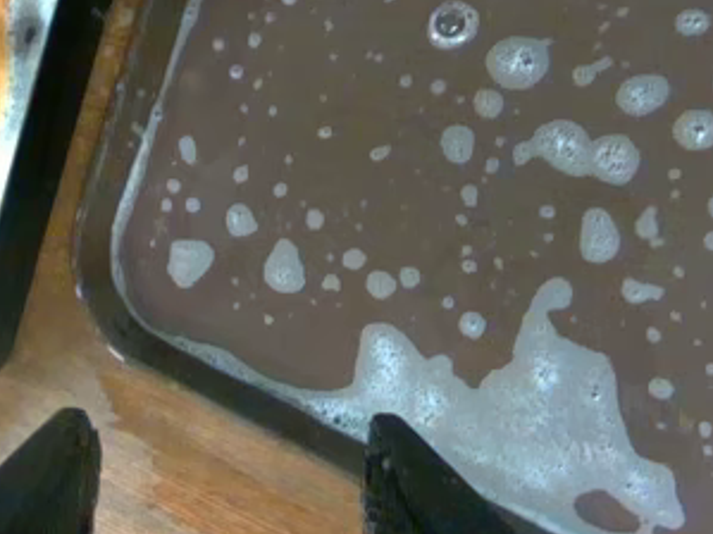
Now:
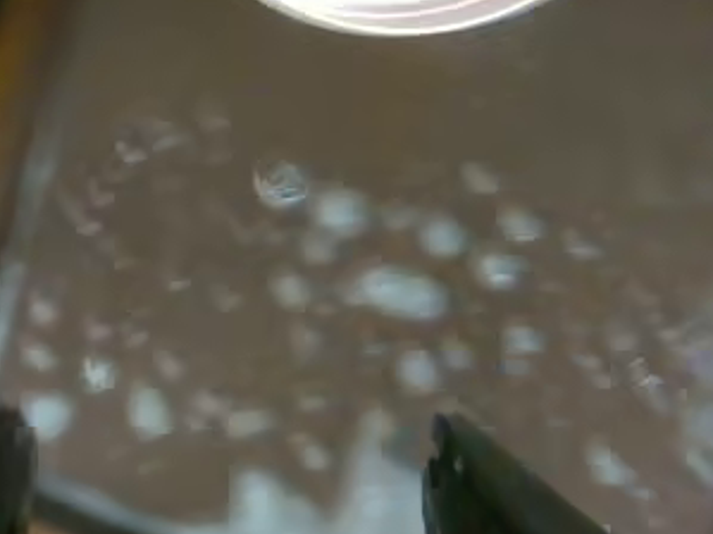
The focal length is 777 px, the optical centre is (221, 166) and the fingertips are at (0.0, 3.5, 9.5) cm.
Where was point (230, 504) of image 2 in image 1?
[367, 367]
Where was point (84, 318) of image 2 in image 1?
[226, 164]
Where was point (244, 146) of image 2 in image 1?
out of view
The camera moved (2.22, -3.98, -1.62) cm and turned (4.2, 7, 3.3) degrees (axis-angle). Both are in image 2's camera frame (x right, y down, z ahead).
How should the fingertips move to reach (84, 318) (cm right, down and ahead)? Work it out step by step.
In image 1: (226, 164)
Lens distortion: small
Corrected for the turn = (226, 164) rotated by (-4.2, -7, -3.3) degrees = (132, 224)
Shift in y = 224 - 318 = -94 px
Pixels from centre = 224 - 166 = 58 px
Depth = (focal length * move down - pixels from centre * move ahead) / shift = (777 * (-3.98) - 58 * (-1.62)) / (-94) = (-3092.46 - (-93.96)) / (-94) = -2998.5 / (-94) = 31.9 cm
Right of the camera = (x - centre x) * depth / focal length = (84 - 221) * 31.9 / 777 = -5.6 cm
Down from the camera = (y - centre y) * depth / focal length = (318 - 166) * 31.9 / 777 = 6.2 cm
Offset = (right, down, depth) - fingertips = (-5.6, 6.2, 31.9) - (0.0, 3.5, 9.5) = (-5.6, 2.7, 22.4) cm
Would the fingertips close on that exact spot? no
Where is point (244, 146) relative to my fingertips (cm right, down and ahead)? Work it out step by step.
In image 1: out of view, so can't triangulate
Depth: about 30.6 cm
Right of the camera = (x - centre x) * depth / focal length = (244 - 221) * 30.6 / 777 = 0.9 cm
Down from the camera = (y - centre y) * depth / focal length = (146 - 166) * 30.6 / 777 = -0.8 cm
Offset = (right, down, depth) - fingertips = (0.9, -0.8, 30.6) - (0.0, 3.5, 9.5) = (0.9, -4.3, 21.1) cm
Would the fingertips close on that exact spot? no
